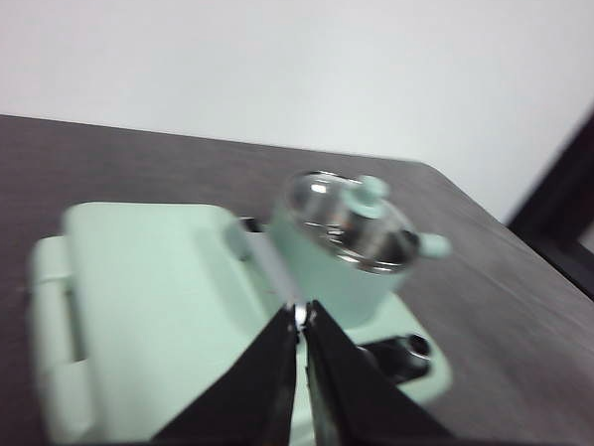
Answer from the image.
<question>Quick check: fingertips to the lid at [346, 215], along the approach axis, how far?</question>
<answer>It's 0.323 m.</answer>
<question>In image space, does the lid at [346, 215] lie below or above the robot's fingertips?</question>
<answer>The lid at [346, 215] appears above the robot's fingertips in the image.</answer>
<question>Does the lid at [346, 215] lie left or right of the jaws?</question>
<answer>That's right.</answer>
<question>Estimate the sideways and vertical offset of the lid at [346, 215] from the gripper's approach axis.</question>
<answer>You'd move 0.044 m right and 0.097 m down.</answer>
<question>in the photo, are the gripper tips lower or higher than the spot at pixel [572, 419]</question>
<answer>The gripper tips are higher in the photo.</answer>
